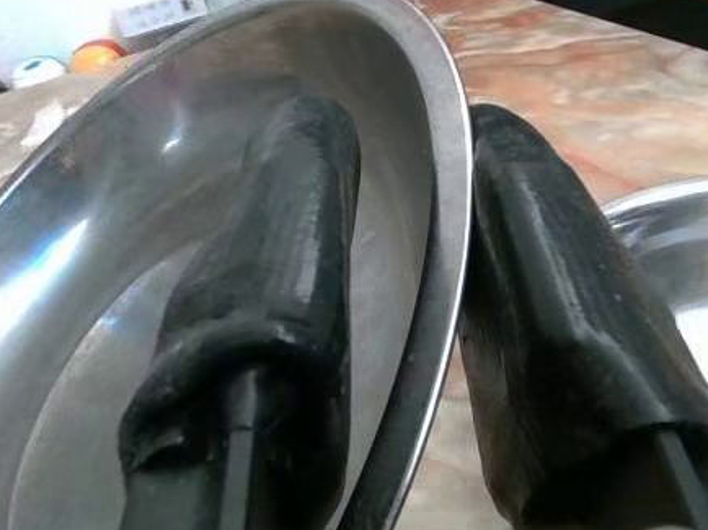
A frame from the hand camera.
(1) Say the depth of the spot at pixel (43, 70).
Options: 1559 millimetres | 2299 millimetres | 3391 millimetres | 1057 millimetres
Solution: 1057 millimetres
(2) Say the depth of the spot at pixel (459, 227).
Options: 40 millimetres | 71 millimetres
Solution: 71 millimetres
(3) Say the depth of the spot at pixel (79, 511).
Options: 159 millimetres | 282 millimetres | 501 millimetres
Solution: 159 millimetres
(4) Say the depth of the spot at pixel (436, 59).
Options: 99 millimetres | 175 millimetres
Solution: 99 millimetres
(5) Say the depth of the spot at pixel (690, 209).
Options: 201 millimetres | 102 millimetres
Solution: 201 millimetres
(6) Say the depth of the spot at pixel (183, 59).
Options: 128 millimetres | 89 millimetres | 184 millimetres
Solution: 184 millimetres
